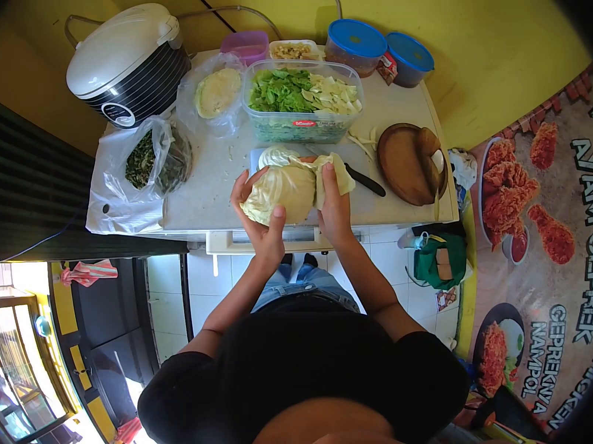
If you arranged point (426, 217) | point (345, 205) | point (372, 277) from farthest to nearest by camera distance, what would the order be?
1. point (426, 217)
2. point (372, 277)
3. point (345, 205)

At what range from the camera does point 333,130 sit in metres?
0.396

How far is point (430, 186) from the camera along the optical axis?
0.443 m

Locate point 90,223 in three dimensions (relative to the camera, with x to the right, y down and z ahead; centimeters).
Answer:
(-49.6, 0.6, 38.4)

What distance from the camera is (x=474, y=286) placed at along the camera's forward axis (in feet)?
4.061

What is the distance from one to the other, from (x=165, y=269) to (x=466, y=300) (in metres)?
2.143

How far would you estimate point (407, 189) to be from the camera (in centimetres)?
44.1

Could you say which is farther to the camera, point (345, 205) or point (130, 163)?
point (130, 163)

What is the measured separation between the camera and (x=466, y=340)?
3.873 feet

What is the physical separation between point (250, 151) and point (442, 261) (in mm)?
1280

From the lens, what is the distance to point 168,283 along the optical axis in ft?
4.140

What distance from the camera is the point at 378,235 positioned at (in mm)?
1392

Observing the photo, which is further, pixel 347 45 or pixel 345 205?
pixel 347 45

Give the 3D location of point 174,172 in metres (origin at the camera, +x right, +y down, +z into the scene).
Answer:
(-0.235, -0.097, 0.390)

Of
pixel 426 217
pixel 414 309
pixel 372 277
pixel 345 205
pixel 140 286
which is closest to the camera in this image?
pixel 345 205

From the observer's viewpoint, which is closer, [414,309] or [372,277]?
[372,277]

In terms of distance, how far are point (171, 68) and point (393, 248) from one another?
147.0 cm

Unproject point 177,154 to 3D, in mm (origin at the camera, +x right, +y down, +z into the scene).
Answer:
(-237, -137, 398)

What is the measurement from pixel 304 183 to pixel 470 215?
5.323 feet

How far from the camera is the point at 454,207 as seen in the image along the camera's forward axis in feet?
1.553

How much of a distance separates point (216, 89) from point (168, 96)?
10.8cm

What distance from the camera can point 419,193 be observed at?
0.447 m

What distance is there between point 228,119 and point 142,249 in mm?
711
